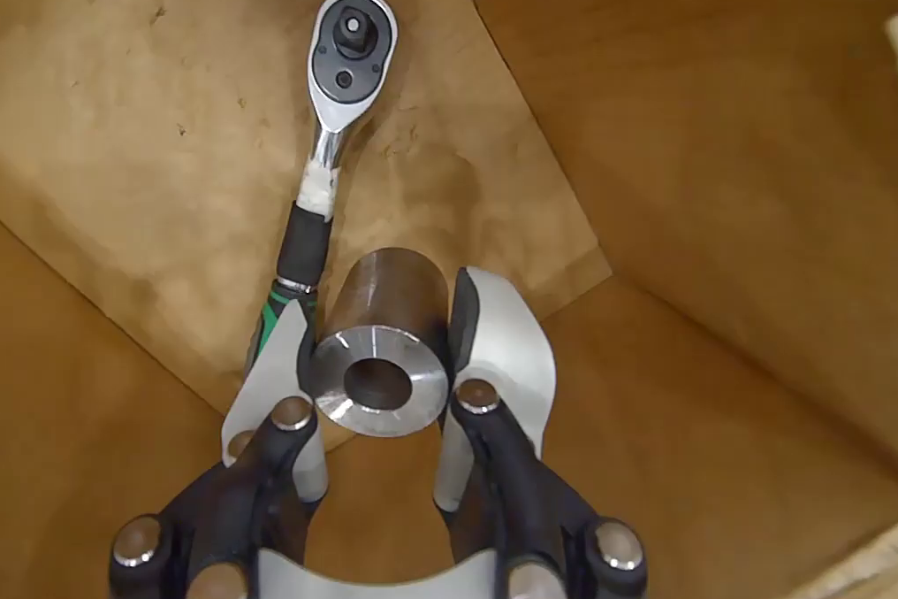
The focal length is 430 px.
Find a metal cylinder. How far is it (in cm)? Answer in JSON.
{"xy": [379, 367], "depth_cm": 11.1}
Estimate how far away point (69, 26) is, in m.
0.156
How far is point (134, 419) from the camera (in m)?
0.192
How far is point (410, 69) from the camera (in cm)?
17.3
